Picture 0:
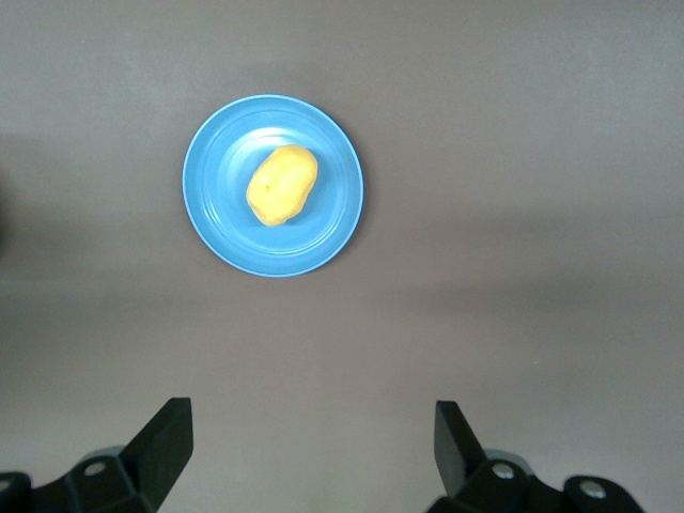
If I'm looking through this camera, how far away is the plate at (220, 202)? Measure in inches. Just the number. 18.7
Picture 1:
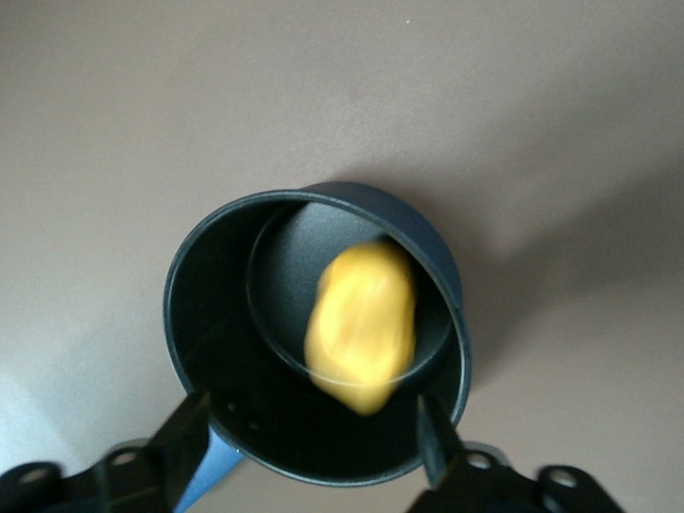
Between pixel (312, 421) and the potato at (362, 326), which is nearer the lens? potato at (362, 326)
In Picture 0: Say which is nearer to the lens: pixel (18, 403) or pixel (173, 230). pixel (173, 230)
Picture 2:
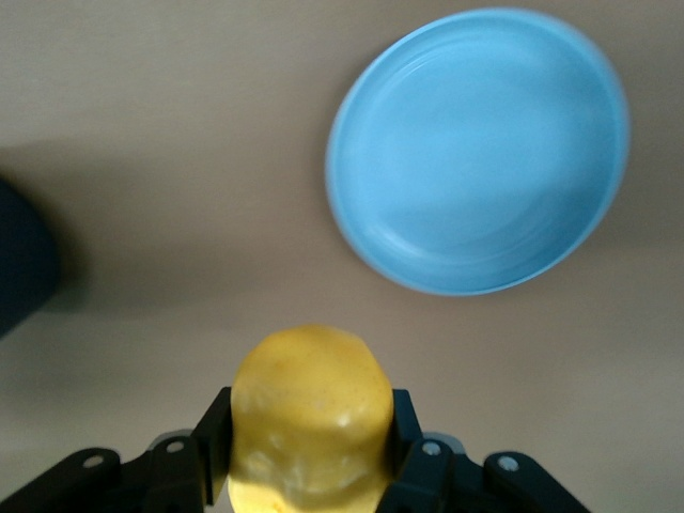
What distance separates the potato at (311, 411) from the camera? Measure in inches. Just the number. 4.8
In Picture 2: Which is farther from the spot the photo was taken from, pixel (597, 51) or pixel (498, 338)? pixel (498, 338)
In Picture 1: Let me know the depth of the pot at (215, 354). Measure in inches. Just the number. 10.4
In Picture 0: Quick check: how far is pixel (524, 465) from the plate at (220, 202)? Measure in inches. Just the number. 21.2
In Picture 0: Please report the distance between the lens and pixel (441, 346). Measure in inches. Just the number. 20.7
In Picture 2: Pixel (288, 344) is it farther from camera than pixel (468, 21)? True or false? false
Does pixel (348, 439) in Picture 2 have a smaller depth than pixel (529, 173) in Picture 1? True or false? true
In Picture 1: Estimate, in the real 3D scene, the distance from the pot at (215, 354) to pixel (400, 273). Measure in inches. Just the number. 5.1
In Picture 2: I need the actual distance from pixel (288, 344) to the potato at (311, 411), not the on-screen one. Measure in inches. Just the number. 1.1
